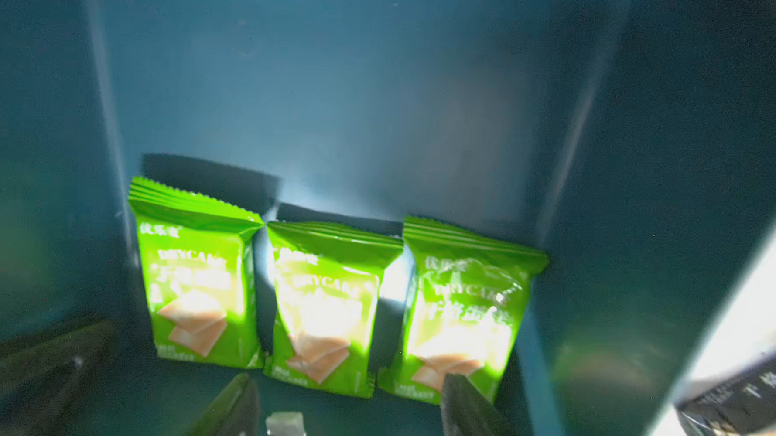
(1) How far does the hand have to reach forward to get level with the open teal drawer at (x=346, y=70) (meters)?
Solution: approximately 0.047 m
